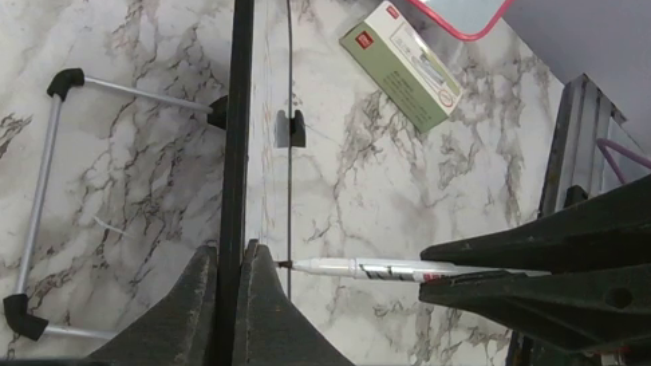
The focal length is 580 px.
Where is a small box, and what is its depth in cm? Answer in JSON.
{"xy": [382, 43], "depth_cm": 48.8}
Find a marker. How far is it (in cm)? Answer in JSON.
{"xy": [359, 268], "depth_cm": 26.5}
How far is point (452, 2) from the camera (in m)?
0.539
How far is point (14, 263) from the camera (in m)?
0.288
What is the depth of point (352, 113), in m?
0.480
